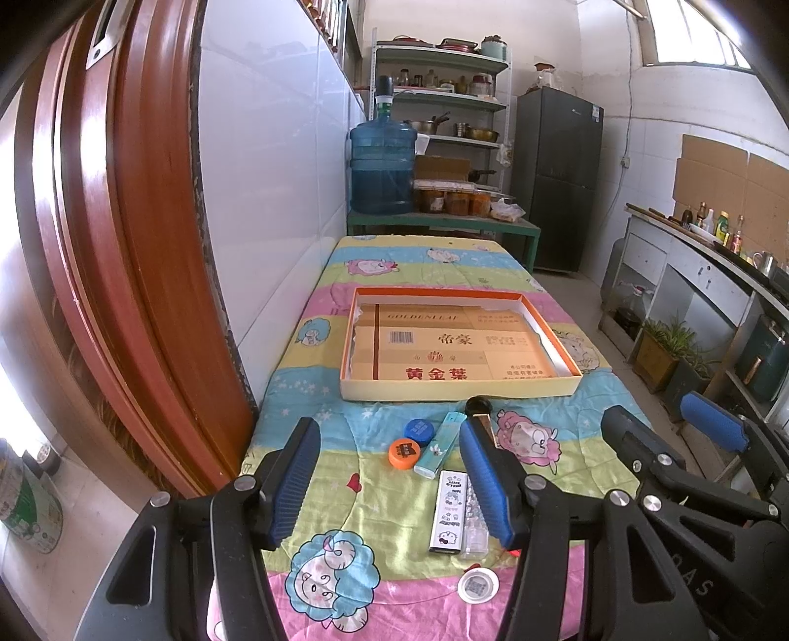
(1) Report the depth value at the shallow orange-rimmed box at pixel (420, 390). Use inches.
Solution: 12.8 in.
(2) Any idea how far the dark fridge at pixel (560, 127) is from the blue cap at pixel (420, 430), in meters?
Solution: 2.301 m.
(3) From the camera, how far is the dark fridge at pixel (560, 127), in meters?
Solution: 1.463 m.
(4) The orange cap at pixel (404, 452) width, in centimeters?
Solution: 3.0 cm.
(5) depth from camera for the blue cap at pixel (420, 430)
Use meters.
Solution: 0.293 m.
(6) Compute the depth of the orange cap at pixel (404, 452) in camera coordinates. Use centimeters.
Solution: 27.1 cm.
